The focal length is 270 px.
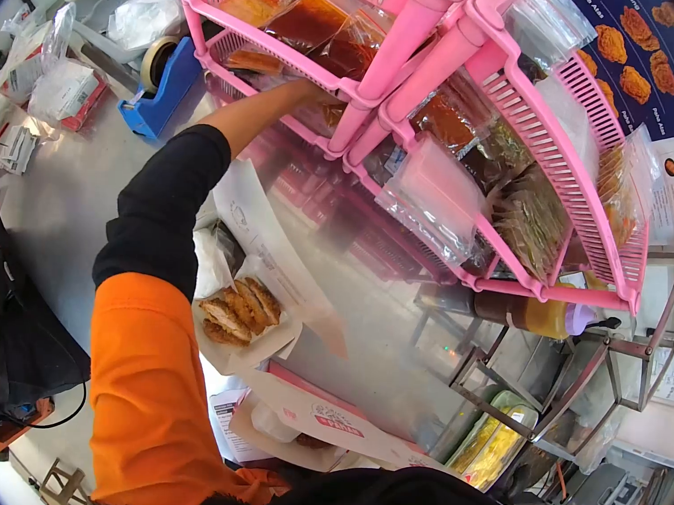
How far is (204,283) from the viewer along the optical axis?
1.035ft

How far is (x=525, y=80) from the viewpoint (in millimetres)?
104

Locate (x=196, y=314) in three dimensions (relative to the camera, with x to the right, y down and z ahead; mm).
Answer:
(-205, 91, 353)

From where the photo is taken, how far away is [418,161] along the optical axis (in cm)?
21.8

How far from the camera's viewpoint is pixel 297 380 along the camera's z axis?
35.7cm

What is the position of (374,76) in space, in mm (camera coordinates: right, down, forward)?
(30, -141, 184)

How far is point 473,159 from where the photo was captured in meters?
0.28

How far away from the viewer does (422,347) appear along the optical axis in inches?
58.47

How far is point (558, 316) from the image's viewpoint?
10.83 inches

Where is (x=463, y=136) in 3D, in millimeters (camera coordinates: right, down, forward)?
(147, -135, 273)

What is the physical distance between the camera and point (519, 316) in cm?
34.4

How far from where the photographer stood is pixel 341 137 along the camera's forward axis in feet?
1.00
